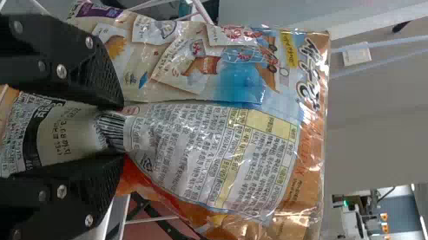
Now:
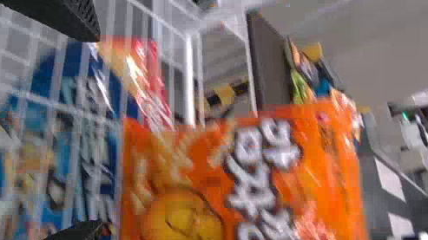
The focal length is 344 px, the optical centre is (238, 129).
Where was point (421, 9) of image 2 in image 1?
[387, 109]
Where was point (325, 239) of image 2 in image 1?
out of view
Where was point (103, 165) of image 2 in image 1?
out of view
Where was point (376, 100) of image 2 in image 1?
[329, 190]
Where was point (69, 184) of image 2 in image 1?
out of view
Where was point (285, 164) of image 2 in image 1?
out of view
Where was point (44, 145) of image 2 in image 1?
out of view
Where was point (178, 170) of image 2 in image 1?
out of view
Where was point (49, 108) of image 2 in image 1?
out of view
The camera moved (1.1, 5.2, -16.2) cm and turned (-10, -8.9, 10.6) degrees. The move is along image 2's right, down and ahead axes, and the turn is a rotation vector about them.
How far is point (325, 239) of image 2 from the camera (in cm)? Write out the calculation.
In image 1: out of view, so can't triangulate
Depth ≈ 27.3 cm
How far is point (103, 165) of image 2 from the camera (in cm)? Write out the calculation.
In image 1: out of view, so can't triangulate
Depth ≈ 36.8 cm
